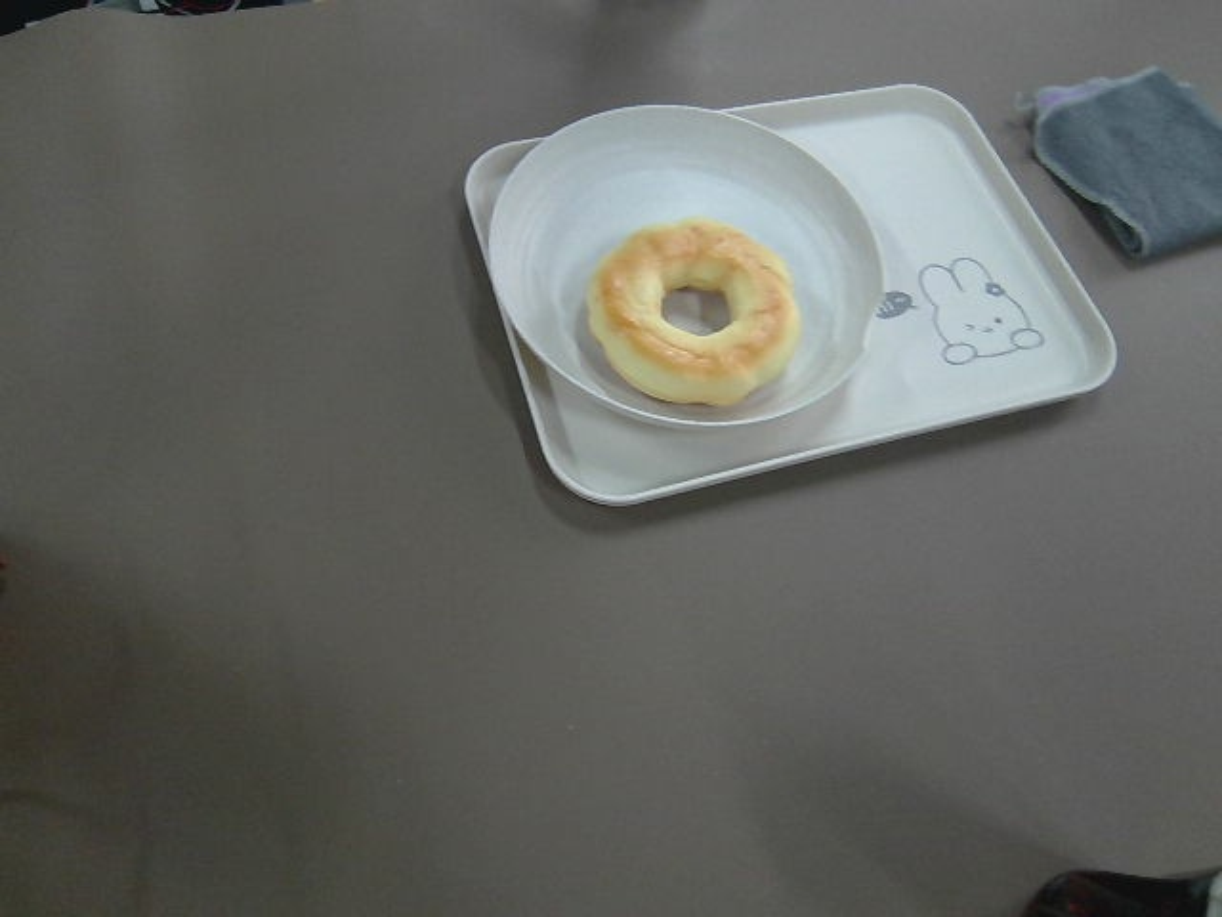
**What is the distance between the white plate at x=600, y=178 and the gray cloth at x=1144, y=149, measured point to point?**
It comes to 334 mm.

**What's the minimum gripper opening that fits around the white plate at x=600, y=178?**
It measures about 198 mm.

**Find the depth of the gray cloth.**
It's roughly 535 mm from the lens.

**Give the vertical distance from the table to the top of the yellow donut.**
Its top is 34 mm up.

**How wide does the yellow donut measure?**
My estimate is 101 mm.

